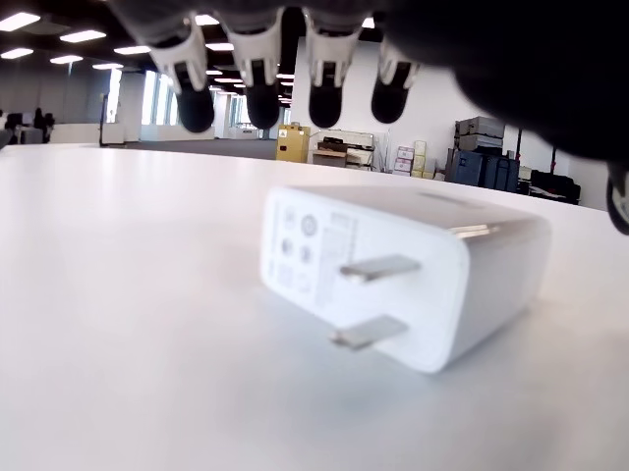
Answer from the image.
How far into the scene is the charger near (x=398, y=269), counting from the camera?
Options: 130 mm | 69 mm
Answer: 69 mm
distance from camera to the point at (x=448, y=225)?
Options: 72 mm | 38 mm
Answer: 72 mm
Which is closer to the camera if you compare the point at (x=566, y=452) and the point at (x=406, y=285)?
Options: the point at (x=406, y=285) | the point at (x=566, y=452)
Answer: the point at (x=566, y=452)
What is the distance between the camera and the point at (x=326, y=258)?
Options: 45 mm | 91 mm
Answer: 91 mm
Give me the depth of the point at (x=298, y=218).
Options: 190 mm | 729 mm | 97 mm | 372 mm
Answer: 97 mm
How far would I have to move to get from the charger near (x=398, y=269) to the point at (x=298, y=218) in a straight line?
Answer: 35 mm
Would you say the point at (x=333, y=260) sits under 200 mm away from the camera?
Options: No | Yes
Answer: Yes
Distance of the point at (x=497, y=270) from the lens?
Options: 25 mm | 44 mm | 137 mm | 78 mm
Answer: 78 mm
